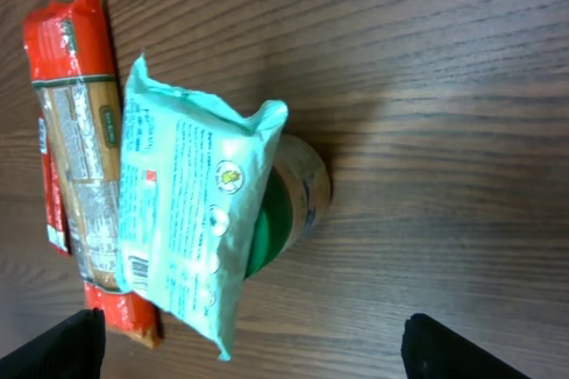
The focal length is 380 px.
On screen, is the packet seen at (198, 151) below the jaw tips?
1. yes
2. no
2
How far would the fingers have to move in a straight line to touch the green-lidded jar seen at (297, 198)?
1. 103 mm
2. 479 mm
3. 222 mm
1
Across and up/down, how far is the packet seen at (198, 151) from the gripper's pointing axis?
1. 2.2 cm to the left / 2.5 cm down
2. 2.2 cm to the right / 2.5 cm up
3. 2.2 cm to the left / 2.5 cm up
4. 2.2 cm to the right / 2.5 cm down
3
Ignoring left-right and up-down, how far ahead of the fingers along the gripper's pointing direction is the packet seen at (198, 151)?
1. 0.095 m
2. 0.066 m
2
